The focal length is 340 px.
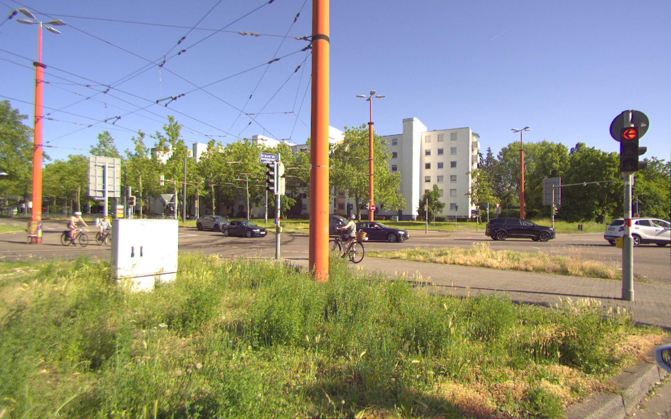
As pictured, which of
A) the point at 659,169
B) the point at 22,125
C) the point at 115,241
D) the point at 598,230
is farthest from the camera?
the point at 659,169

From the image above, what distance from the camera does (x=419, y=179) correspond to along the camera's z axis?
73774 millimetres

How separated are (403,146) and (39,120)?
60291mm

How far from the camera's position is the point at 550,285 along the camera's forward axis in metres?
7.52

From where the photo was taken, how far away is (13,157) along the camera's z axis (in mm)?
55693

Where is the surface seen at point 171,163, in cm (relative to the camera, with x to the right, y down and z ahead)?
(-2168, -613, 4479)

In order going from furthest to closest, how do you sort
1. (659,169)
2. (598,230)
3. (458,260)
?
(659,169)
(598,230)
(458,260)

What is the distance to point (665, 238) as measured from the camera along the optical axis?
64.0 ft

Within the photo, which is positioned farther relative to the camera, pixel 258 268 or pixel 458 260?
pixel 458 260

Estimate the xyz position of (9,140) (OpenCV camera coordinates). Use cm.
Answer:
(-5404, -1137, 5667)

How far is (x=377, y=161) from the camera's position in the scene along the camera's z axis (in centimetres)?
6310

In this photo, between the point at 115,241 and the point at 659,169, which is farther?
the point at 659,169

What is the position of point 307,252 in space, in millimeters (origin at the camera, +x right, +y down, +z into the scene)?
(-680, 863, 7567)

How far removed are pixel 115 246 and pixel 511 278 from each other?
8.68 m

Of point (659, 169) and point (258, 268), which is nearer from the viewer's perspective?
point (258, 268)

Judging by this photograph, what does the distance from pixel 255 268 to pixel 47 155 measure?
74.8 m

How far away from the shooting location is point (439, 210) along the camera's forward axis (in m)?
60.7

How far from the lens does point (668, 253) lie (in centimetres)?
1415

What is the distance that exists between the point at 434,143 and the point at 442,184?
27.7ft

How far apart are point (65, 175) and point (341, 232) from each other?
228ft

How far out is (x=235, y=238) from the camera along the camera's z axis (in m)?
24.3

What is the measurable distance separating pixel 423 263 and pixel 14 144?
74.0m

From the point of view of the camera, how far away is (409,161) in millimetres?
70661
